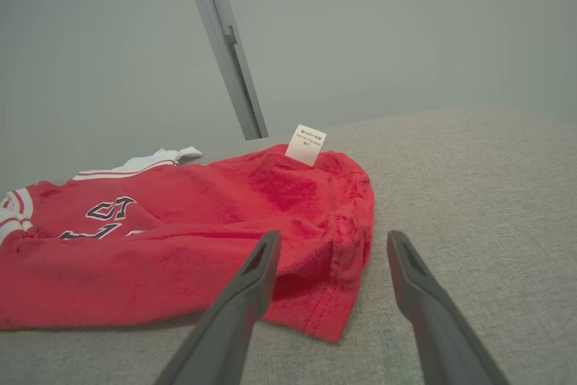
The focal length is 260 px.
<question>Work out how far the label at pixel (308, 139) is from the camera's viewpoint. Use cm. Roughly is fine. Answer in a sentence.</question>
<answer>The distance from the camera to the label at pixel (308, 139) is 22 centimetres.</answer>
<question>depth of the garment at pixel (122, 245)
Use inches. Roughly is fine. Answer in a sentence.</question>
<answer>The range from the camera to the garment at pixel (122, 245) is 6 inches.</answer>
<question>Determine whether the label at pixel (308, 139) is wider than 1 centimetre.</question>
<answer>Yep</answer>
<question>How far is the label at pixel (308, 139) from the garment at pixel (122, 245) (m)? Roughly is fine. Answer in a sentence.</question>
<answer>Measured in 3D, the distance from the label at pixel (308, 139) to the garment at pixel (122, 245) is 0.15 metres.</answer>
